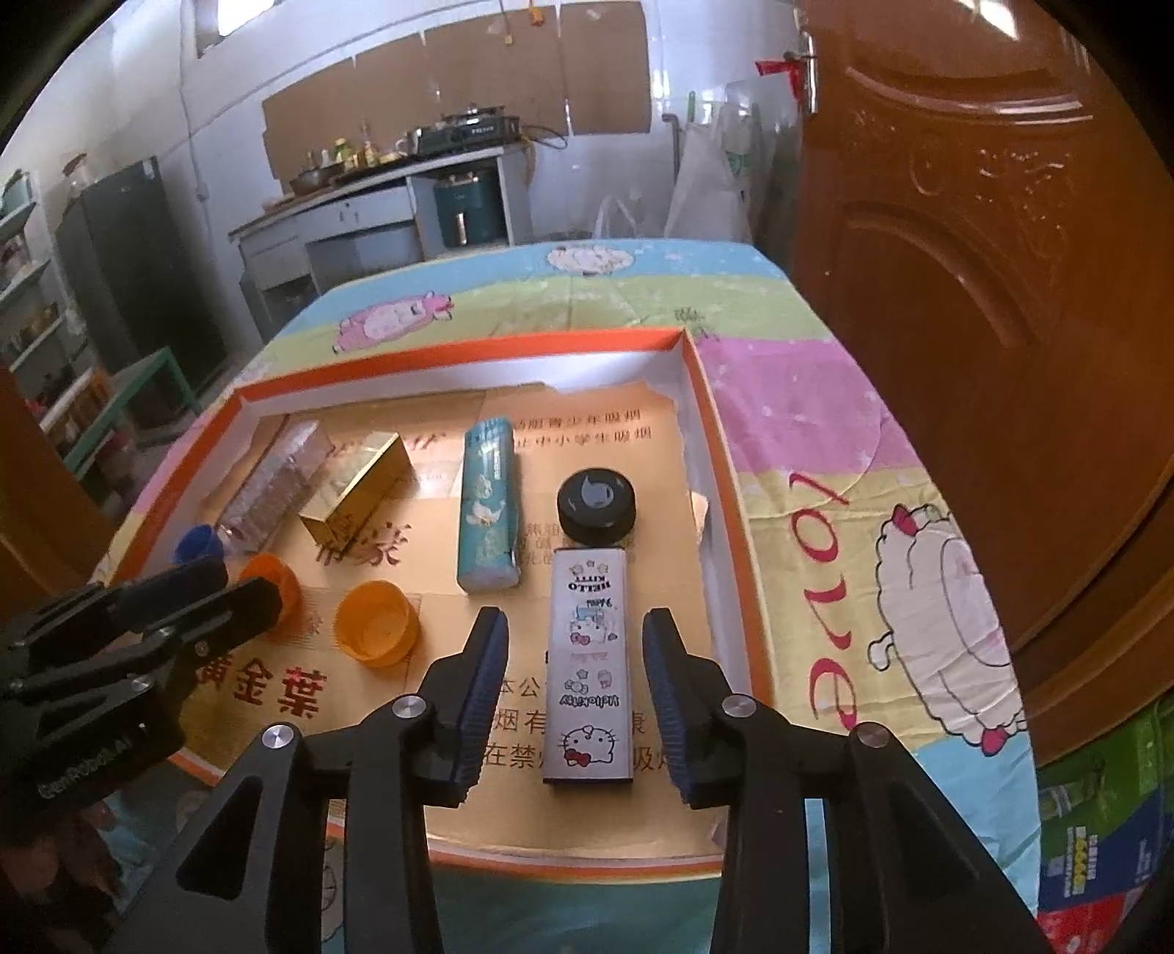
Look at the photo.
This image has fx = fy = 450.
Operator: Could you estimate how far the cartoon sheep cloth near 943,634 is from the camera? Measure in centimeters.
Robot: 12.9 cm
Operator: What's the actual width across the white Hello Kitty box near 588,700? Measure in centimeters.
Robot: 2.3 cm
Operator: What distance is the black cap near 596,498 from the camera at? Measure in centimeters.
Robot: 16.6 cm
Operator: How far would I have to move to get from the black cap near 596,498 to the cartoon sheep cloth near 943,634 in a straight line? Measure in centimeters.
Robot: 15.0 cm
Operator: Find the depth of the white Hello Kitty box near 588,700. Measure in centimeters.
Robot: 12.0 cm
